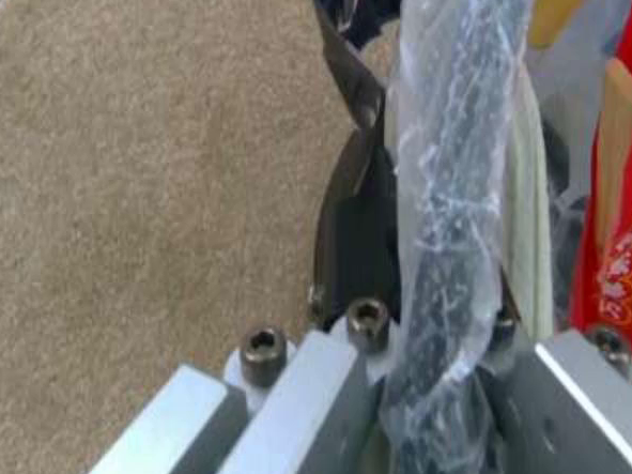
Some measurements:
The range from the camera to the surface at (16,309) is 342 mm.
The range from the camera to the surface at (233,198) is 371 mm.
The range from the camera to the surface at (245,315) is 354 mm.
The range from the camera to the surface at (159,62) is 391 mm.
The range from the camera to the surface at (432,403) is 95 mm.
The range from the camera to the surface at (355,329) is 101 mm.
